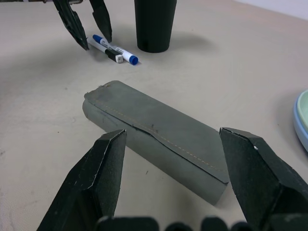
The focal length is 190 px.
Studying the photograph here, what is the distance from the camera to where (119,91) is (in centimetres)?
19.8

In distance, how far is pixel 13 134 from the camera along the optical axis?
18.5 cm

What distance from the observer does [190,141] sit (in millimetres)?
154

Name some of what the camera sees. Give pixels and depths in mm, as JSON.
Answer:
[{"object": "shut case", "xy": [156, 135], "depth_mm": 156}]

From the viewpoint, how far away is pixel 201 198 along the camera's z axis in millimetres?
149

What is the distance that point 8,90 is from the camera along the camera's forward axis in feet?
0.770

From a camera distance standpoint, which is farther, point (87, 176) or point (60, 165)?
point (60, 165)

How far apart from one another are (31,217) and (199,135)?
139mm

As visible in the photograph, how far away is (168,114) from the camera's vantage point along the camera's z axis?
17.9cm

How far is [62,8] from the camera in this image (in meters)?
0.234

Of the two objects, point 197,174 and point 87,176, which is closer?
point 87,176

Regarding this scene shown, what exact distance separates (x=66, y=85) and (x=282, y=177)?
24.7cm

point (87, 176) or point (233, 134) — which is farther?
point (233, 134)

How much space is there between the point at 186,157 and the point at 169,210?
1.62 inches

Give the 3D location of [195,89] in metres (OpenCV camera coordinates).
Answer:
(0.057, -0.034, 0.248)

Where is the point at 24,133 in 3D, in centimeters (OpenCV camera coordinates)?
(-12.6, 1.8, 18.7)

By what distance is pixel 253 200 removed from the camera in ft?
0.231

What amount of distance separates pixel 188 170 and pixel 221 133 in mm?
48
